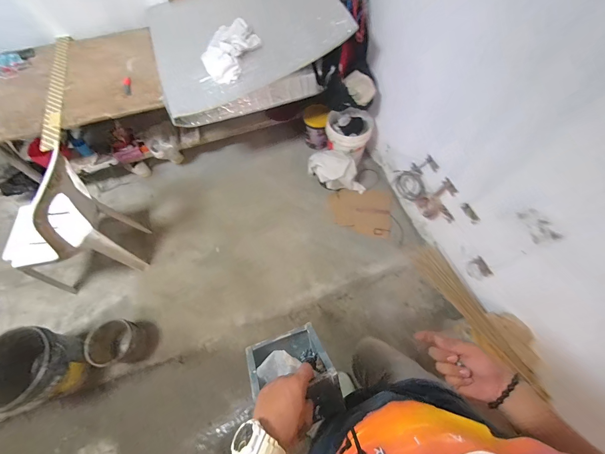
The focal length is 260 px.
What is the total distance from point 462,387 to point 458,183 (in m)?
0.981

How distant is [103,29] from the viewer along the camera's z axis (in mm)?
1611

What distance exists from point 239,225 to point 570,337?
5.403ft

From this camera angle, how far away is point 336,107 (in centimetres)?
164.0

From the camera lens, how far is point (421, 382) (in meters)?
0.569

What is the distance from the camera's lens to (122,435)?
1202 mm

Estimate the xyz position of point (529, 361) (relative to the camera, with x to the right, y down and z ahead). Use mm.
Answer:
(923, 548, 1043)

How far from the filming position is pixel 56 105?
1268 millimetres

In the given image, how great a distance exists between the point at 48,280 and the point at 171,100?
1095 mm

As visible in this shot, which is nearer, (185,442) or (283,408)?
(283,408)

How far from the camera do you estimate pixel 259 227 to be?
1.670 m

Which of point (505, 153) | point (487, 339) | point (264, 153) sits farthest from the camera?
point (264, 153)

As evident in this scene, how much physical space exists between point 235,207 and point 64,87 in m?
1.088

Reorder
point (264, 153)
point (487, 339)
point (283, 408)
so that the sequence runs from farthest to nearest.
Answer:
point (264, 153) > point (487, 339) > point (283, 408)

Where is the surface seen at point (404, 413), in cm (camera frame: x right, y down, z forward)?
(15.6, 28.4, 39.1)

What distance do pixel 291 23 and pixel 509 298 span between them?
1738 millimetres

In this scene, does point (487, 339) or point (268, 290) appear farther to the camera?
point (268, 290)

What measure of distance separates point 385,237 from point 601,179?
1011 millimetres

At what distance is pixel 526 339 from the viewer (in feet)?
3.451

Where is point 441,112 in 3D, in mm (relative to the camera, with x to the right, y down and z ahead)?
(635, -520, 1167)

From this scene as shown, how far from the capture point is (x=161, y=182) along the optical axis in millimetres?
1836

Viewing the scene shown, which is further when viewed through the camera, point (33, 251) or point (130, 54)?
point (130, 54)

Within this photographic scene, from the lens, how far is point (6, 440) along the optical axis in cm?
114.9
